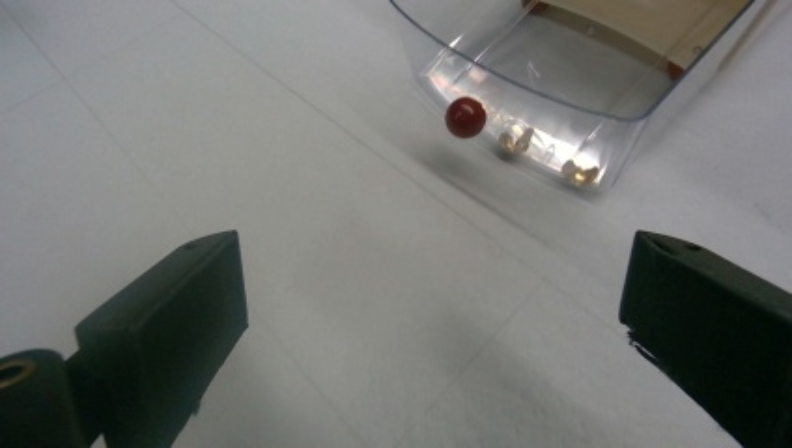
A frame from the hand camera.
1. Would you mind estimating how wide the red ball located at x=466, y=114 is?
0.6 inches
